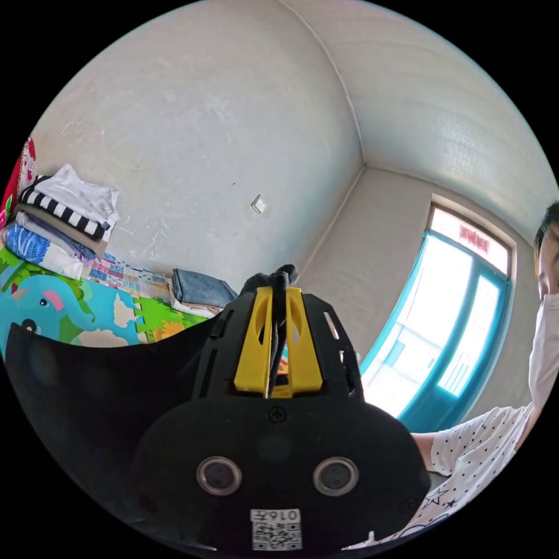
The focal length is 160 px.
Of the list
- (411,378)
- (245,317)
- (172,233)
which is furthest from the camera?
(411,378)

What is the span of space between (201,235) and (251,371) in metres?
1.013

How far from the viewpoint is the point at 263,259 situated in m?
1.389

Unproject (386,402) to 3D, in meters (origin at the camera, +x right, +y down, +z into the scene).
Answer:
(1.293, 1.438, 1.439)

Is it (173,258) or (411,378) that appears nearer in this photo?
(173,258)

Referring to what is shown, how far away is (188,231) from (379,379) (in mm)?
2375

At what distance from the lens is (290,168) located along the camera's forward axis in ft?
3.600

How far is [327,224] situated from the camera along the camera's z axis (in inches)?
73.87

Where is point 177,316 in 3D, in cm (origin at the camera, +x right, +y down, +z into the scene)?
(-40.7, 12.4, 56.3)

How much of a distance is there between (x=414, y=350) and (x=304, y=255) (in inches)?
68.64

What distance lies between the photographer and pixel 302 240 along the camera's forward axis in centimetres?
167.5

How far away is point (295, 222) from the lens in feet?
4.781

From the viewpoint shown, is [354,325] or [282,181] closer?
[282,181]

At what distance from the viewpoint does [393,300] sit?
4.763 feet

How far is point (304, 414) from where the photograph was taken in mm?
45

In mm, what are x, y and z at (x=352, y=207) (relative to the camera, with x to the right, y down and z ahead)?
(911, -989, 1846)

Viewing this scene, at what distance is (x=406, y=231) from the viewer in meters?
1.481

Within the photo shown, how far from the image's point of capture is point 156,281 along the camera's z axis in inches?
28.00

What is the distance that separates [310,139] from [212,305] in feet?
4.819

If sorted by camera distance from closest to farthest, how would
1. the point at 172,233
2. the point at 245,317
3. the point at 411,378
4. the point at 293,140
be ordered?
the point at 245,317 → the point at 172,233 → the point at 293,140 → the point at 411,378

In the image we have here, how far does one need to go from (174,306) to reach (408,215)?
2.332m

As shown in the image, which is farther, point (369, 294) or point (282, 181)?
point (369, 294)

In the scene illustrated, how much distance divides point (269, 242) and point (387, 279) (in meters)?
1.263
